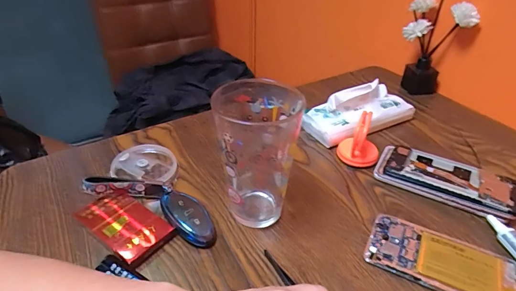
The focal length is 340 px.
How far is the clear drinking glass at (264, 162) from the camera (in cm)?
36.5
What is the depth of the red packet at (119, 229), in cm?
37.1
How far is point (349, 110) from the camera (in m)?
0.500
